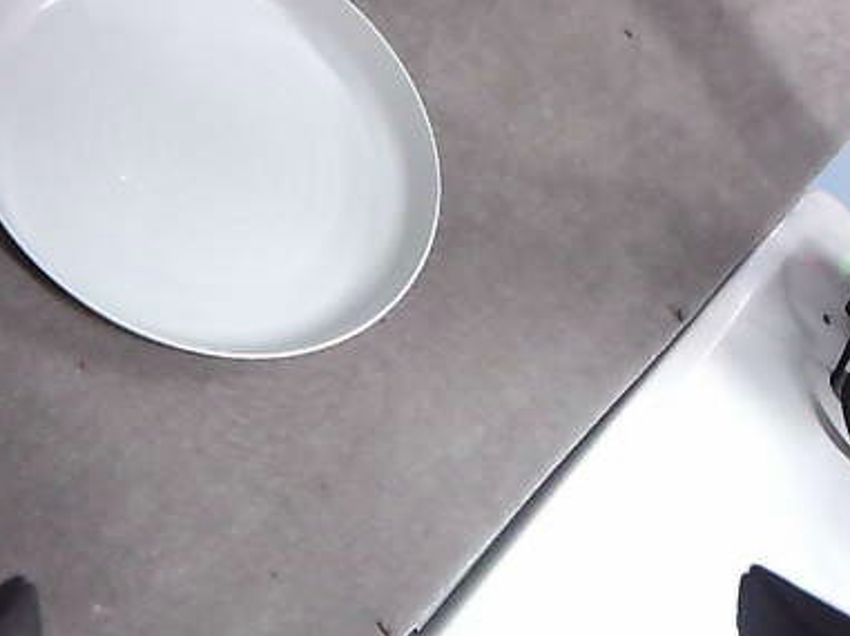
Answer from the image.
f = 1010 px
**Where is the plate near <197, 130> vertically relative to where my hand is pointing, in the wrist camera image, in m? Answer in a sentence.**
In the wrist camera image, the vertical offset of the plate near <197, 130> from the gripper's pointing line is 0.015 meters up.

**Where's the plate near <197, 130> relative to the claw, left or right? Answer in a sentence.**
Horizontally, the plate near <197, 130> is offset from the gripper to the left.

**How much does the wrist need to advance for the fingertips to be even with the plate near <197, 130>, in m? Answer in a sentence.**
Projected onto the approach axis, the distance from the fingertips to the plate near <197, 130> comes to 0.296 meters.

